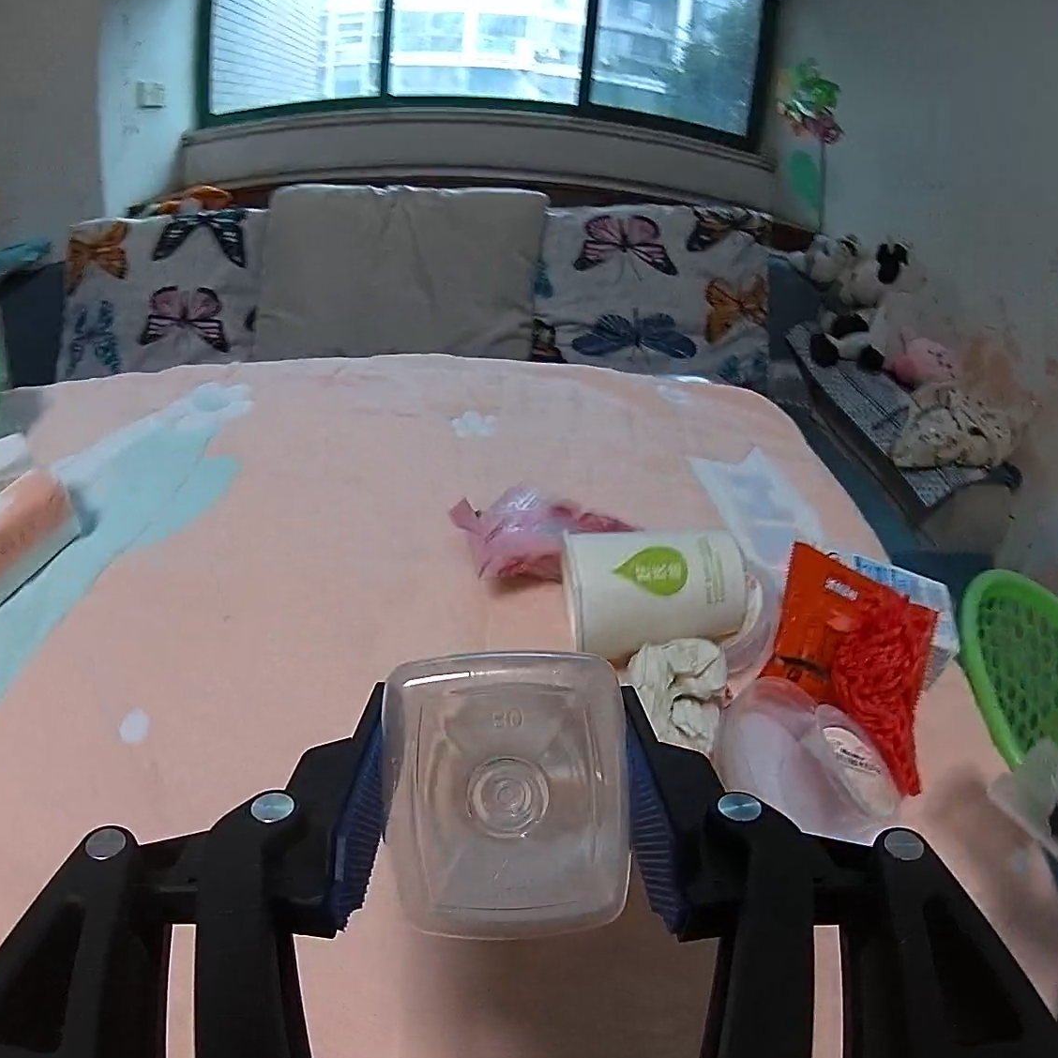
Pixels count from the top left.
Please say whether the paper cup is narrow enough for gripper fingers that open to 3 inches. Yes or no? Yes.
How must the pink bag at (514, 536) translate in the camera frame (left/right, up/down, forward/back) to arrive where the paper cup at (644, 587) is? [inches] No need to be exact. 2 to the right, then 1 down, then 3 back
